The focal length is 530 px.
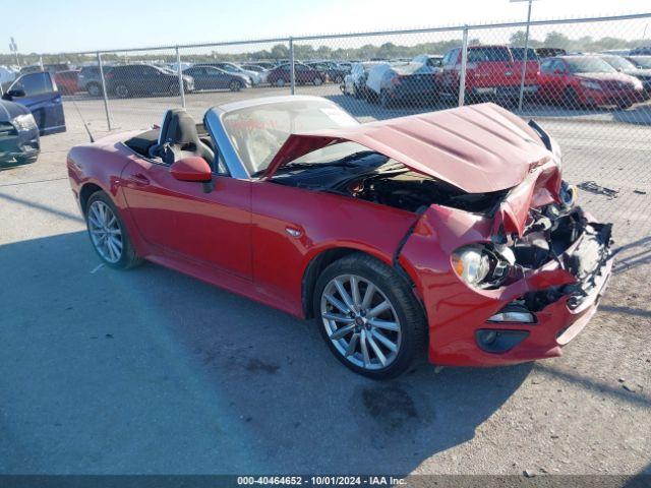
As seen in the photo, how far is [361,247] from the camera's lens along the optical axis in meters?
2.89

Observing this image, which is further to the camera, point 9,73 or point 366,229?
point 9,73

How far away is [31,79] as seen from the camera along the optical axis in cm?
1143

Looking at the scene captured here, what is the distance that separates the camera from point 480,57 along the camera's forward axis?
1297cm

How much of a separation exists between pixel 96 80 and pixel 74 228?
24.5 meters

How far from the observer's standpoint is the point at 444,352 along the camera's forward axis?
9.10ft

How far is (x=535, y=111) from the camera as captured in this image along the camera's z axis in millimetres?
13906

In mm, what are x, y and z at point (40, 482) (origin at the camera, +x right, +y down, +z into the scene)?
(-1309, 1094, 2430)

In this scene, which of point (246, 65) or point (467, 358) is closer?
point (467, 358)

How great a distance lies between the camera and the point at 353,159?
3971 millimetres

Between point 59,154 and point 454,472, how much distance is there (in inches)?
445

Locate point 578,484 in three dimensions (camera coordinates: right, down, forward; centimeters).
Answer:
(110, 105, 231)

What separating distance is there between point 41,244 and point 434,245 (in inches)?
184

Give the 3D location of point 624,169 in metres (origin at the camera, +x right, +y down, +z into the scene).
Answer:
(4.46, -1.12, 7.91)

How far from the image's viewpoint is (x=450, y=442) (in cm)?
260

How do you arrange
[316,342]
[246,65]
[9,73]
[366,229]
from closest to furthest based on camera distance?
[366,229], [316,342], [9,73], [246,65]

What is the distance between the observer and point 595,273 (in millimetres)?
3068

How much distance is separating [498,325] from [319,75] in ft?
74.6

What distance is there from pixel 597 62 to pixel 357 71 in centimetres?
692

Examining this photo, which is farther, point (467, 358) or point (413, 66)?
point (413, 66)

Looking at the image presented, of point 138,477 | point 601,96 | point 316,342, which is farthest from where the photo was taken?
point 601,96

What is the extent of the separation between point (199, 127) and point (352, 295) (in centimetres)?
291

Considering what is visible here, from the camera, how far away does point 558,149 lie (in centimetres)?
418
